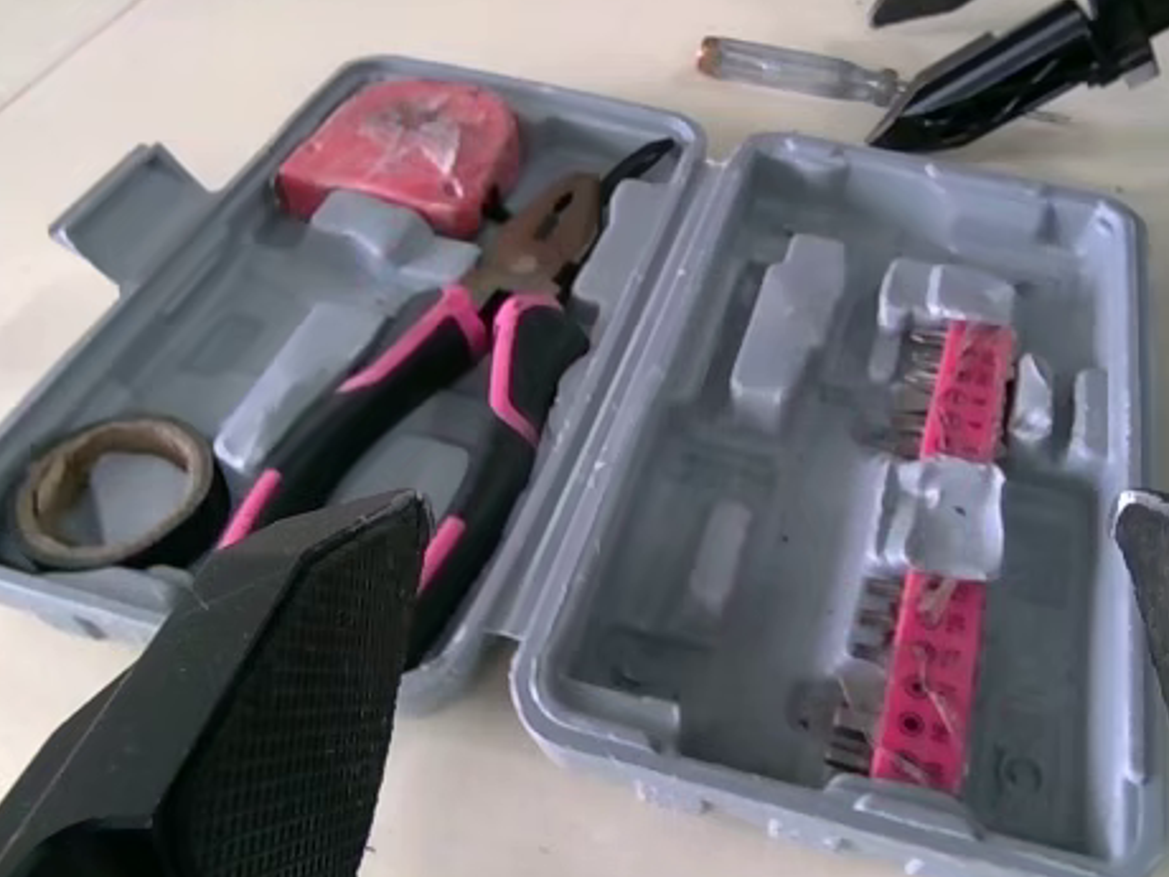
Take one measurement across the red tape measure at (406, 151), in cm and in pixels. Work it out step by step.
Physical span ~ 6.1 cm
Edge pixels: (309, 138), (518, 168)
Span in pixels = sqrt((518 - 309)**2 + (168 - 138)**2) = 211 px
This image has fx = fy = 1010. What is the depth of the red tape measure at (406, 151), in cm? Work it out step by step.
Distance from the camera = focal length * physical span / span in pixels = 1010 * 6.1 / 211 = 29.2 cm
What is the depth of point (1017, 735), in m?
0.202
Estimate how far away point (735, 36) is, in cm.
37.5
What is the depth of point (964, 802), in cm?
19.3
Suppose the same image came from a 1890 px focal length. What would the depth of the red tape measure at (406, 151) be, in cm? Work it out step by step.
Distance from the camera = focal length * physical span / span in pixels = 1890 * 6.1 / 211 = 54.6 cm
